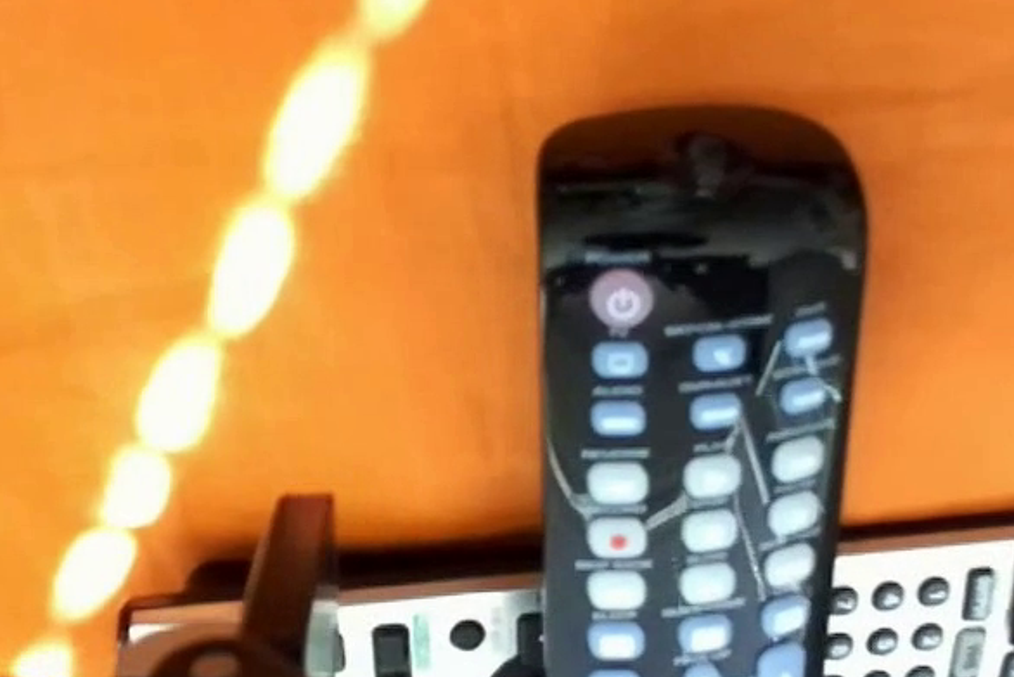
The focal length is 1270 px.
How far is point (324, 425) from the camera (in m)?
0.224
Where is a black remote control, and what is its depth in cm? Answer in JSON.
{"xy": [701, 210], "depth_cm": 17.6}
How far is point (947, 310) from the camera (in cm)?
21.2
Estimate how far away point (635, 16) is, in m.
0.188
